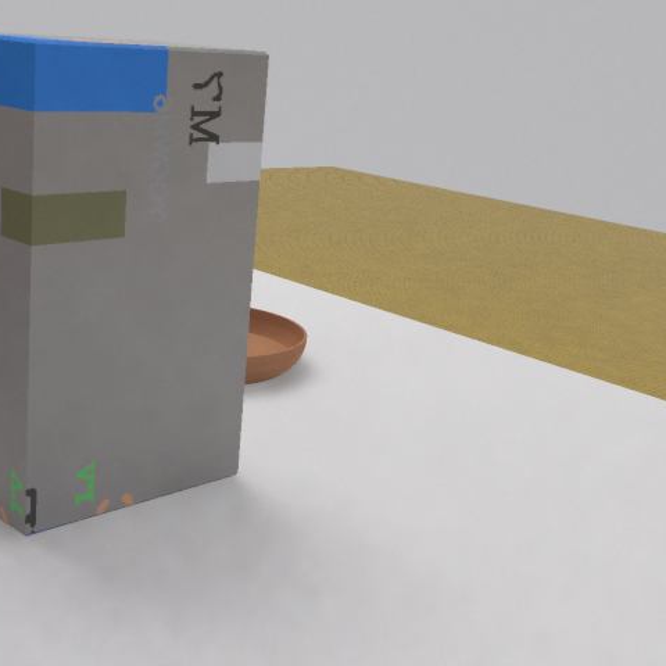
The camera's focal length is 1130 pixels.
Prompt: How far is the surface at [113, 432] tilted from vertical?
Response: approximately 0°

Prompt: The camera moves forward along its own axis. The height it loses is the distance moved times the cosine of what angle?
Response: approximately 75°

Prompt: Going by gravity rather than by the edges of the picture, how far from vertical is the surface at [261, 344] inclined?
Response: approximately 89°

